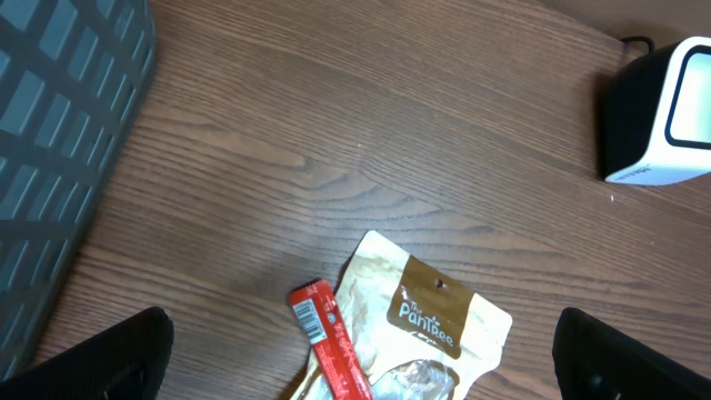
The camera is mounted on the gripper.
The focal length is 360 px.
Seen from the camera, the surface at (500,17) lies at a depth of 0.37 meters.
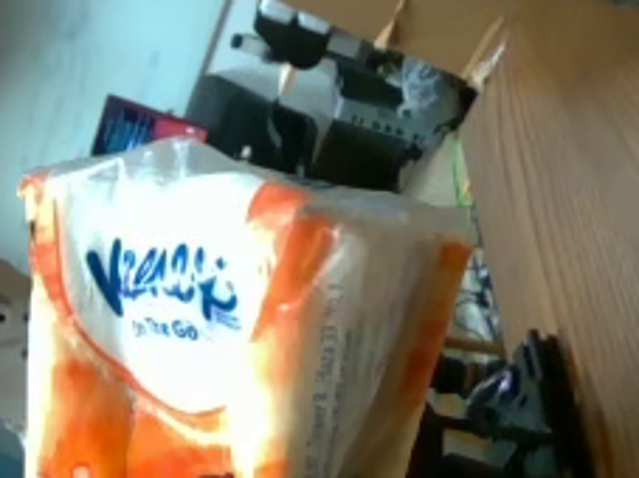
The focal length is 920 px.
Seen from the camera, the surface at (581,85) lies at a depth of 0.71 meters.
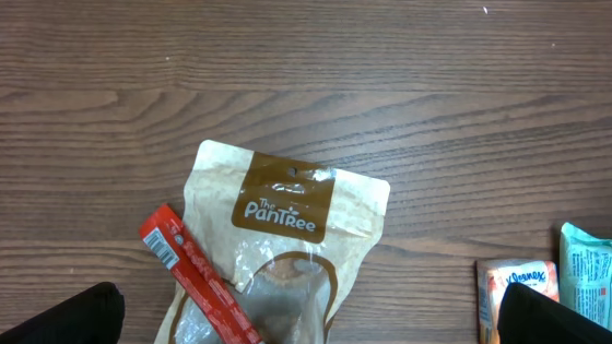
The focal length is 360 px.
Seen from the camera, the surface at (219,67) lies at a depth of 0.29 meters.
